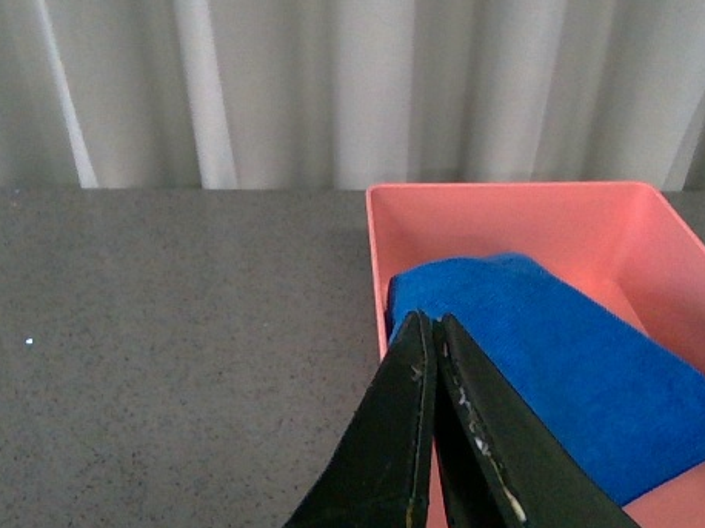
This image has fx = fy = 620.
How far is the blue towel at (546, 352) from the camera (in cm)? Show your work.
True size ≈ 19.3 cm
Edge pixels: (428, 263), (694, 464)
Size in the image = √((694 − 428)² + (464 − 263)²) = 333 px
Depth = focal length × true size ÷ size in the image = 620 × 19.3 ÷ 333 = 35.9 cm
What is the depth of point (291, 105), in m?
0.668
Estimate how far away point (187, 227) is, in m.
0.627
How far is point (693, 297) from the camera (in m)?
0.440
